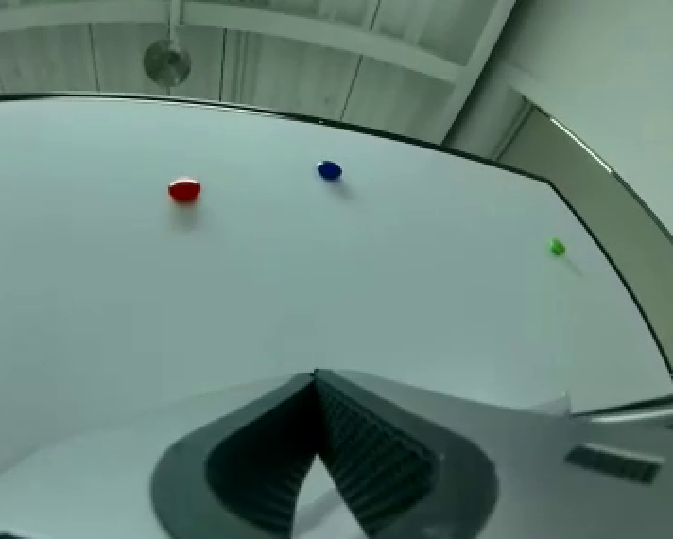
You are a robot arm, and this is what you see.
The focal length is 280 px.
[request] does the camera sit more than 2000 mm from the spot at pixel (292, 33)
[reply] no
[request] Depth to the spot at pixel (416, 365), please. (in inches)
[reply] approximately 8.2 in
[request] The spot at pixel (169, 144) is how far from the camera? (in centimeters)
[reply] approximately 27.2 cm
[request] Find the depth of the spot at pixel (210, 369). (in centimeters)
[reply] approximately 16.4 cm
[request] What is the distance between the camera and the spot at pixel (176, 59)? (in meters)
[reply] approximately 0.833 m
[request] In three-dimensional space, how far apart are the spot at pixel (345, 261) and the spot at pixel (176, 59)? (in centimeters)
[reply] approximately 118.0 cm
